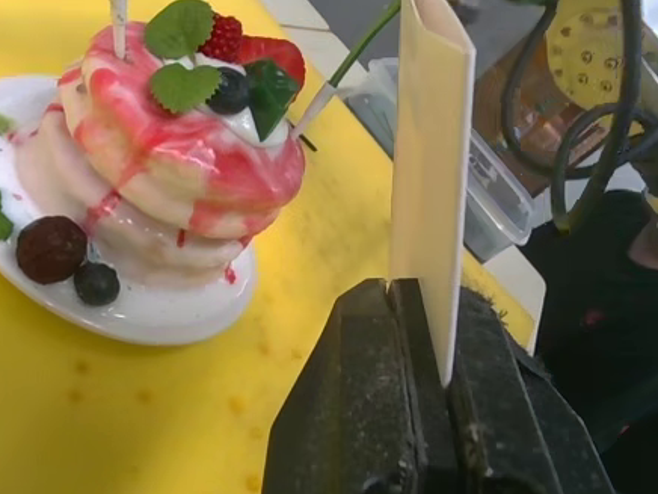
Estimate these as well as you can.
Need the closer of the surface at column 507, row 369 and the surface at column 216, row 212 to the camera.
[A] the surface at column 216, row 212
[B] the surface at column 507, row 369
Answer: B
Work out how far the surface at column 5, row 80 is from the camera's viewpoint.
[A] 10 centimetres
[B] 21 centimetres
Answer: B
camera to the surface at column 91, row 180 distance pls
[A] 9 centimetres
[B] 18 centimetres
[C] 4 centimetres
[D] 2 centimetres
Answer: B
